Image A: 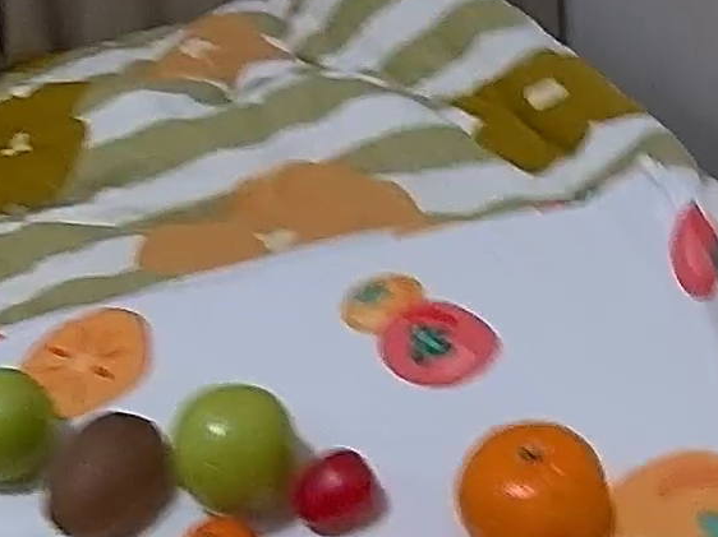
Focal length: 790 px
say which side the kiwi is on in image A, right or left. left
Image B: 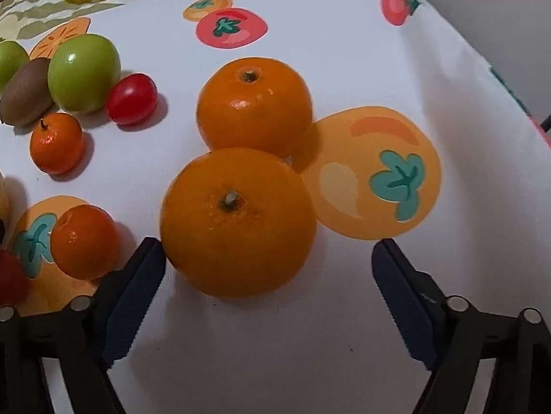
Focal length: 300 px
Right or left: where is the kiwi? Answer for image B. left
